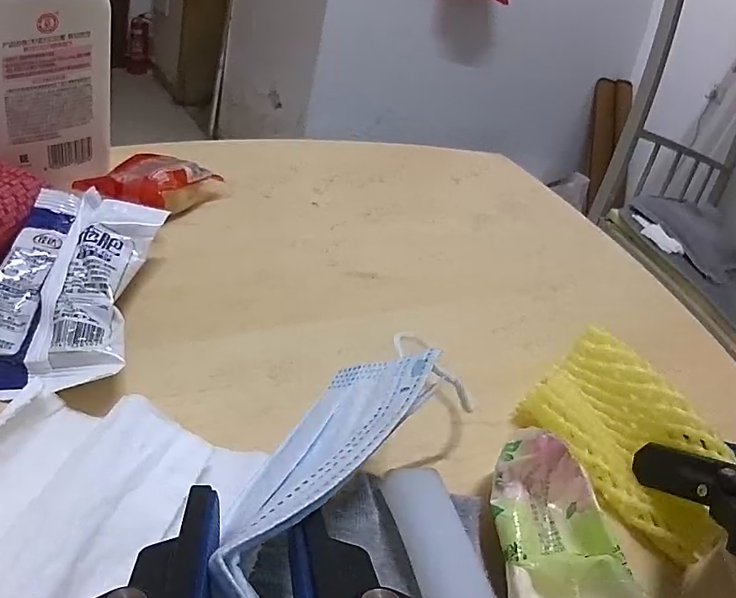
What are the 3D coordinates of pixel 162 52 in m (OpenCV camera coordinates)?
(-1.241, -1.674, 2.959)

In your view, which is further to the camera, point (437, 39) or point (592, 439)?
point (437, 39)

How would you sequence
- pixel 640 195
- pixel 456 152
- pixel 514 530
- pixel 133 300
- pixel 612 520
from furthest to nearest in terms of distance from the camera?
pixel 640 195
pixel 456 152
pixel 133 300
pixel 612 520
pixel 514 530

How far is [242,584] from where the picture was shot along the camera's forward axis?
0.284ft

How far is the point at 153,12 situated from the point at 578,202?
3.023 meters

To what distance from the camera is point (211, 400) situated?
7.28 inches

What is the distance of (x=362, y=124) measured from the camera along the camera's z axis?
64.52 inches

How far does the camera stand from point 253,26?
5.784 feet

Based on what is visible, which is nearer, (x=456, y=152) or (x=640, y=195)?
(x=456, y=152)

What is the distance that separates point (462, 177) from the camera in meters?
0.456

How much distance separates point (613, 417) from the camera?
214 millimetres

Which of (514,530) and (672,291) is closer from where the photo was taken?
(514,530)

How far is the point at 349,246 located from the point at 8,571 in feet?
0.793

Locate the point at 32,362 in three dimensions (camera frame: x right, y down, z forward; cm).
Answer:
(-12.1, 2.1, 15.9)

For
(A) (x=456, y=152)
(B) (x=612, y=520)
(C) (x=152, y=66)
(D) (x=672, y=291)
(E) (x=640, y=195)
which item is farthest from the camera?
(C) (x=152, y=66)

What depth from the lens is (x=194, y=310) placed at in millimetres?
223

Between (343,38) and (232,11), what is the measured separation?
0.808 meters

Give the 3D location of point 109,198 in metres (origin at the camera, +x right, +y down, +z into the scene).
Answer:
(-0.133, -0.057, 0.248)

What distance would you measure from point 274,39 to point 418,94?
0.529 m

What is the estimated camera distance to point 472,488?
186 mm

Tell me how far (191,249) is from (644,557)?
264 millimetres

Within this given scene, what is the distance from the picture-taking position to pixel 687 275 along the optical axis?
1.256m

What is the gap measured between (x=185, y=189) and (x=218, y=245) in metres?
0.041
